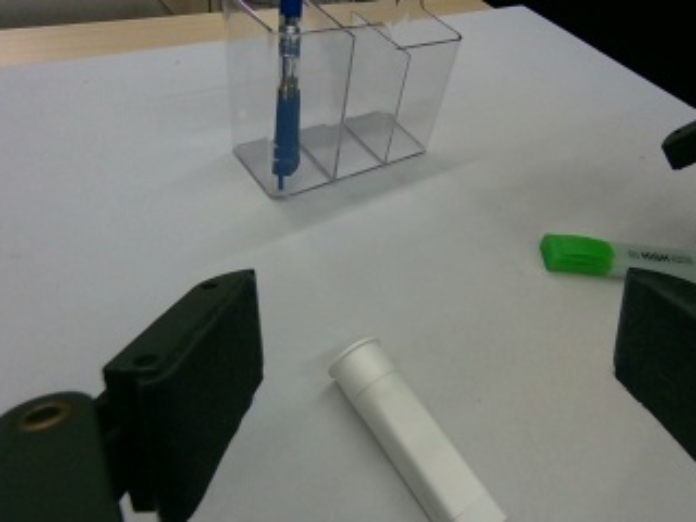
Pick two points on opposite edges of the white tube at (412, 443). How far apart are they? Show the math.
Real span ≈ 2.3 cm
Endpoints: (390, 460), (438, 425)
Apparent span = √((438 - 390)² + (460 - 425)²) = 59 px
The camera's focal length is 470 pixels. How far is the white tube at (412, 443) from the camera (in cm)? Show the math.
Distance = focal length × real span / apparent span = 470 × 2.3 / 59 = 18.3 cm
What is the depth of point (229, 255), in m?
0.25
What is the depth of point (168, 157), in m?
0.29
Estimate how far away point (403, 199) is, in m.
0.31
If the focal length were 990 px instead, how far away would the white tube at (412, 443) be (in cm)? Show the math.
Distance = focal length × real span / apparent span = 990 × 2.3 / 59 = 38.6 cm
